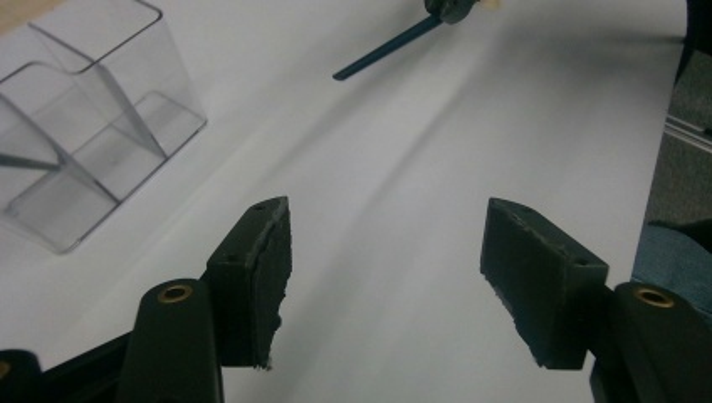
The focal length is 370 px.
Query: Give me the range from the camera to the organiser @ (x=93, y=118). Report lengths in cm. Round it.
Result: Maybe 19 cm.
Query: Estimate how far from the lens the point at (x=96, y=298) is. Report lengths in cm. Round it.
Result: Approximately 20 cm.
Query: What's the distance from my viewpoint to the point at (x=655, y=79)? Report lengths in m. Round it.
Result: About 0.32 m from the camera.
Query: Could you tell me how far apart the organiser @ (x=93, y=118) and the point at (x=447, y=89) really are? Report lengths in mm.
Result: About 243 mm, straight-line.
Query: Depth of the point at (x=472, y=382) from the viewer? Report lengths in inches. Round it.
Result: Looks like 8 in.
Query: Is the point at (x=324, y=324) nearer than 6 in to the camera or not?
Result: no
